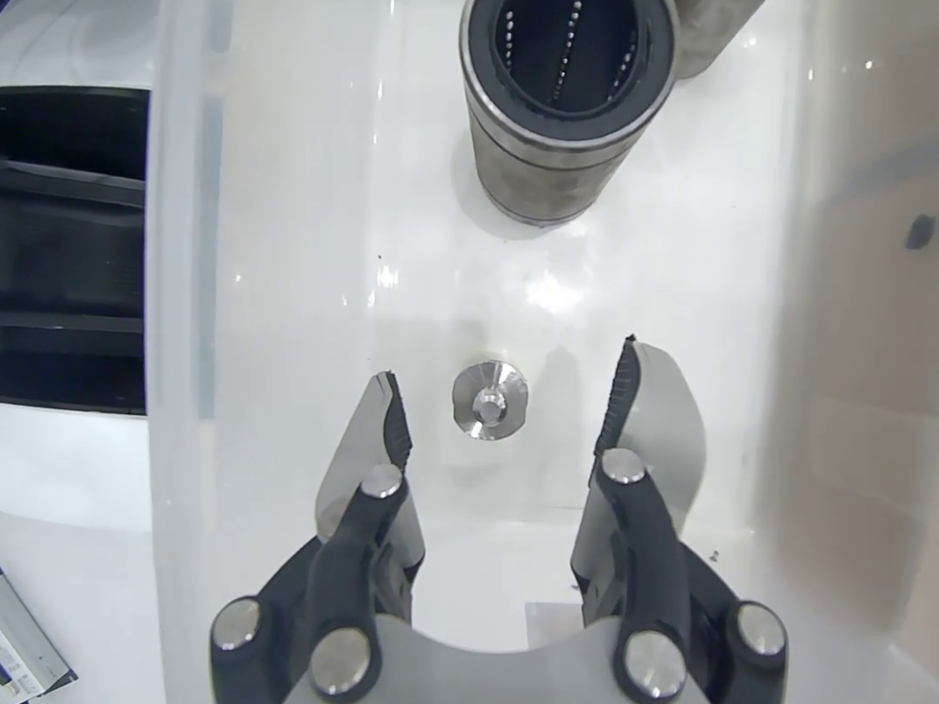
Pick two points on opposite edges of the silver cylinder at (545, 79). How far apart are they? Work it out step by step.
Actual span ≈ 4.8 cm
Endpoints: (465, 91), (675, 62)
Span in pixels = sqrt((675 - 465)^2 + (91 - 62)^2) = 212 px
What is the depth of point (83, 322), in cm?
44.5
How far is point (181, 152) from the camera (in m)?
0.07
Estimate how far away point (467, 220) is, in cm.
16.1
